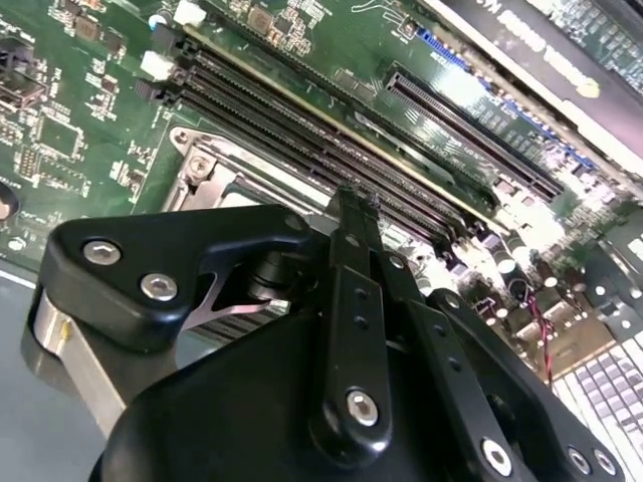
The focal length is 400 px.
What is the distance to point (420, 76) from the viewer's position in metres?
0.15

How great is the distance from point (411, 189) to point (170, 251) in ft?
0.40

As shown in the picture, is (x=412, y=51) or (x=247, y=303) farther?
(x=412, y=51)

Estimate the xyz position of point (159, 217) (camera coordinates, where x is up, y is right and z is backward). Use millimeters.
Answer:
(5, -36, -88)

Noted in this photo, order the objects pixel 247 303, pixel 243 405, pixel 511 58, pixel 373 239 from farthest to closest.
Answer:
pixel 373 239
pixel 247 303
pixel 511 58
pixel 243 405

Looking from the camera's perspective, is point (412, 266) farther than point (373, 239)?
Yes

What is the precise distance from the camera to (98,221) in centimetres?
7.8

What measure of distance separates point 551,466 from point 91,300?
0.09 meters

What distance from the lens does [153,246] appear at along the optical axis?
8.0cm

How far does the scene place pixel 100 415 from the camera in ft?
0.22

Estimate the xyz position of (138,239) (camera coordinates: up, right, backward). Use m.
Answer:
(0.000, -0.036, -0.079)

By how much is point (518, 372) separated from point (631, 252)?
12.4 cm

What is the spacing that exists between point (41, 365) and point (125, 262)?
3.1 cm

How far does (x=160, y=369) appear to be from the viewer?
7.0 centimetres

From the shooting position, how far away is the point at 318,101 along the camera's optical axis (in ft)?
0.43

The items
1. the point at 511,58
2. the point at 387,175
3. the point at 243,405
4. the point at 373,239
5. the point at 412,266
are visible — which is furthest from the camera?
the point at 412,266

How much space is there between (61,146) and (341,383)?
17.0 centimetres

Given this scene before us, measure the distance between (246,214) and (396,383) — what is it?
0.185 feet

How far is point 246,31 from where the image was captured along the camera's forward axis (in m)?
0.14

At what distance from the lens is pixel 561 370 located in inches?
7.75

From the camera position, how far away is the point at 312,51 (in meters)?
0.15

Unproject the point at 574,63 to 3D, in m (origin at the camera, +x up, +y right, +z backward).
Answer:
(0.037, 0.053, -0.083)

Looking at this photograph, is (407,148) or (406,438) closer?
(406,438)
